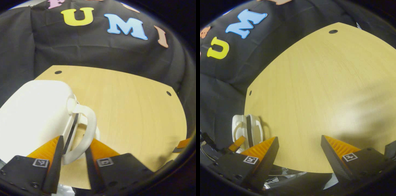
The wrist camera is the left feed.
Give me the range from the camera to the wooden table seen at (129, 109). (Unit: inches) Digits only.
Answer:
18.4
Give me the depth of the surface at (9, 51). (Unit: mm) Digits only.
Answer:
443
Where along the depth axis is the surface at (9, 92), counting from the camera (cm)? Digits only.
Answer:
61.8
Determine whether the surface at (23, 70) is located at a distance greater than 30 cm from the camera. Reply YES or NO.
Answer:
YES
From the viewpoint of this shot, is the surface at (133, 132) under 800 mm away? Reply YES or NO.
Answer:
YES
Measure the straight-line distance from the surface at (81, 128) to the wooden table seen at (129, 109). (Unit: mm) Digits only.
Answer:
287
